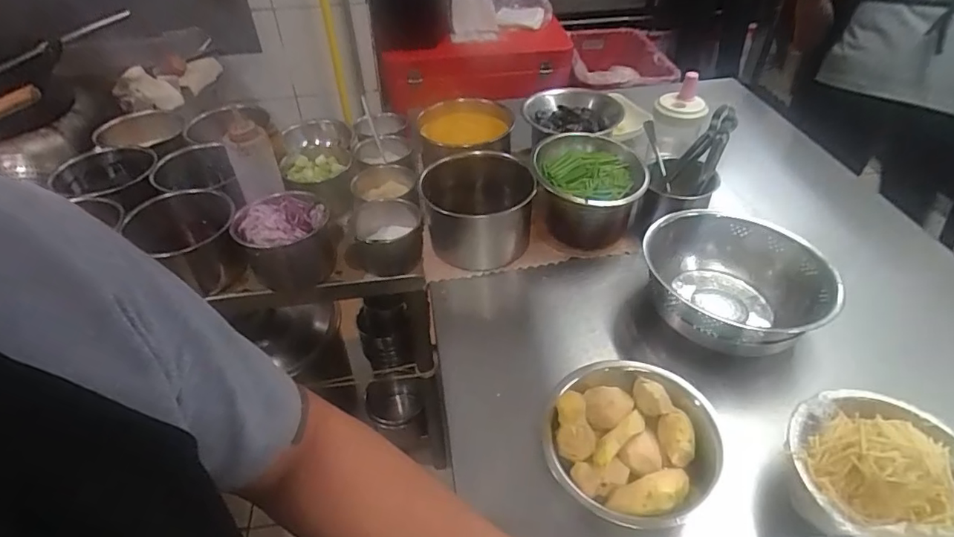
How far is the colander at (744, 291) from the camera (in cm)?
68.9
